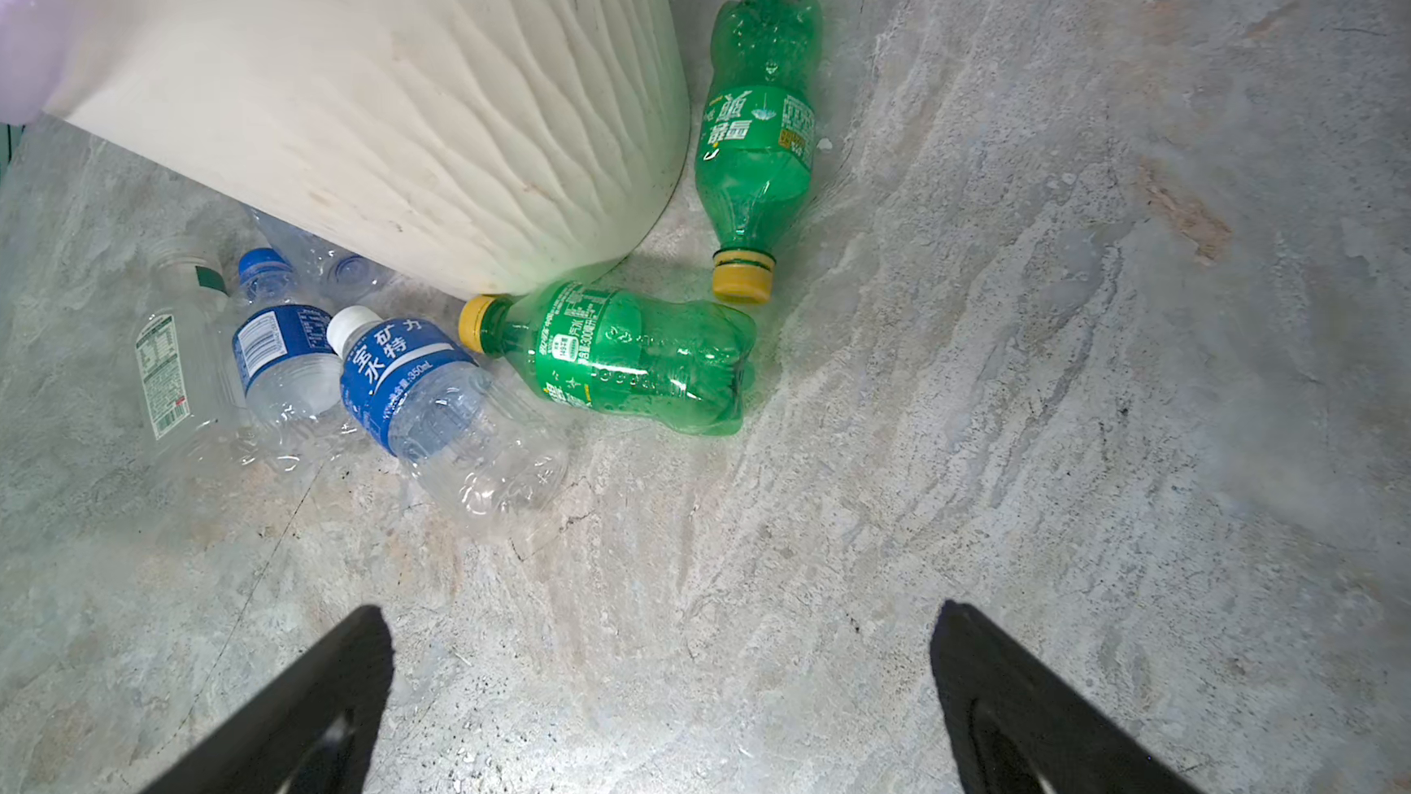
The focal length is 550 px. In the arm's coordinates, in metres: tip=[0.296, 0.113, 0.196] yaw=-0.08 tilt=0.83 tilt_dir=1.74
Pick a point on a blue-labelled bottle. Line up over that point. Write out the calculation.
Blue-labelled bottle: at (414, 384)
Where the gripper would land: (756, 564)
Gap right in the picture ~ -0.160 m
Gap up in the picture ~ 0.081 m
Picture right, in the arm's axes = (cos(yaw), sin(yaw)) = (cos(-0.08), sin(-0.08)) = (0.997, -0.080)
Picture up, in the arm's axes = (-sin(yaw), cos(yaw)) = (0.080, 0.997)
Move = gap right * picture right + gap up * picture up = -0.160 * (0.997, -0.080) + 0.081 * (0.080, 0.997) = (-0.153, 0.094) m
Goal = tip + move = (0.296, 0.113) + (-0.153, 0.094) = (0.143, 0.207) m
Length of the move = sqrt((-0.153)**2 + 0.094**2) = 0.180 m
Lined up before the move (within 0.02 m)? 0.180 >= 0.02, so no
